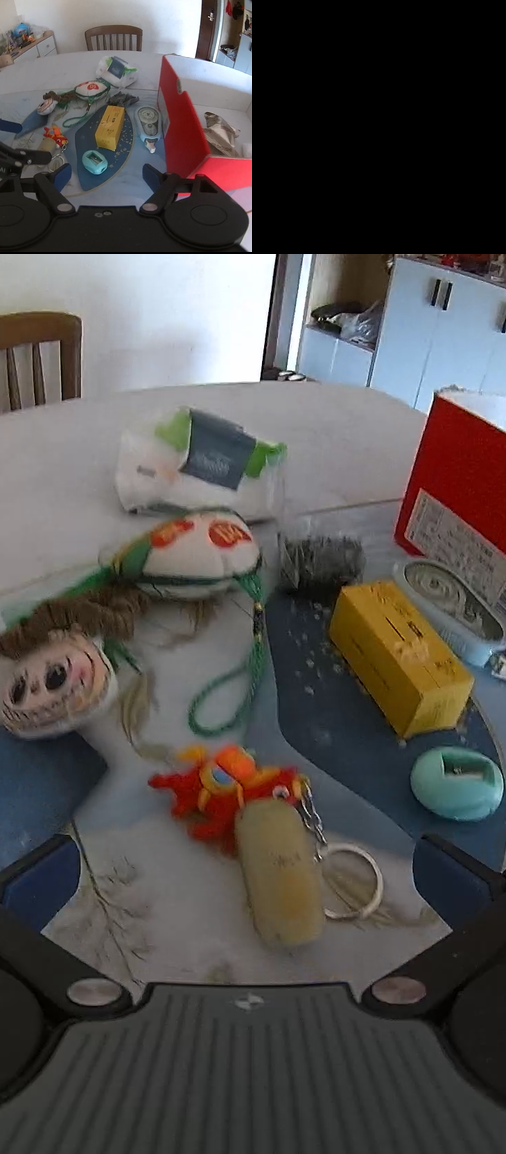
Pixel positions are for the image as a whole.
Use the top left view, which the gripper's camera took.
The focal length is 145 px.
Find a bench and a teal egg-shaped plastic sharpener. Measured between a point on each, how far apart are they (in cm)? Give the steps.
Bench: pixel (33, 77), depth ≈ 44.5 cm
Teal egg-shaped plastic sharpener: pixel (94, 162), depth ≈ 19.9 cm
Offset in the image plane ≈ 34.6 cm
Depth offset = 44.5 - 19.9 = 24.6 cm
Straight-line distance = sqrt(offset in the image plane^2 + depth offset^2) = sqrt(34.6^2 + 24.6^2) = 42.5 cm
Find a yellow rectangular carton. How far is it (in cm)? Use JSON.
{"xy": [110, 128], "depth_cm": 21.8}
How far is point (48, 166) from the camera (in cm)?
21.6
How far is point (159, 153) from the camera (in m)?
0.217
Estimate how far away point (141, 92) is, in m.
0.325
